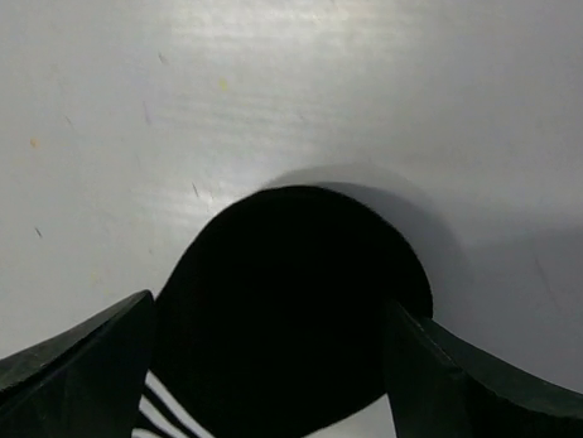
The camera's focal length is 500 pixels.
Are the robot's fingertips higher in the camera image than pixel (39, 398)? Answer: yes
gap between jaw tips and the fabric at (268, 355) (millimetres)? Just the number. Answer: 30
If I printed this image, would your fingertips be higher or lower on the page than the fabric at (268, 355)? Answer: higher
